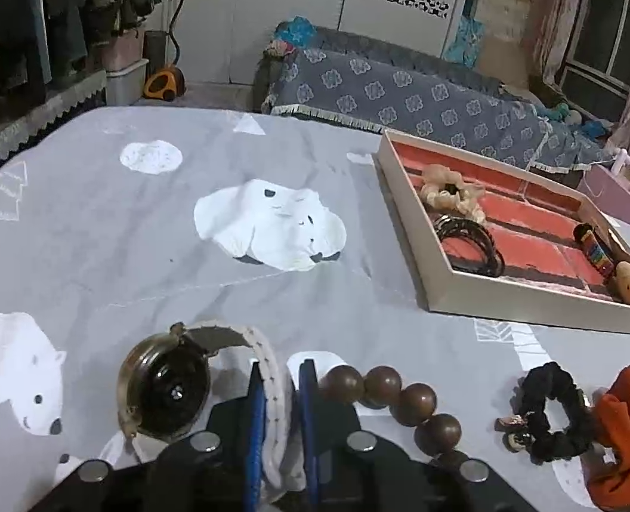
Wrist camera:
**What's the length of the vector from point (332, 203) to point (222, 129), in inches? Answer in JSON.**
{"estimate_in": 6.6}

**Is point (332, 203) further away from the camera than point (24, 330)? Answer in JSON.**
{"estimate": true}

**If you stretched a string from point (276, 259) straight to point (160, 404), how long would it be, in inches? Answer in JSON.**
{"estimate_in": 5.2}

**depth check: point (276, 259) vs point (160, 404), which is farther
Answer in JSON.**
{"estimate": "point (276, 259)"}

**I'd like to know the distance between point (104, 305) and point (24, 330). (Unit: inches) Answer in JSON.**
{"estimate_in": 2.0}

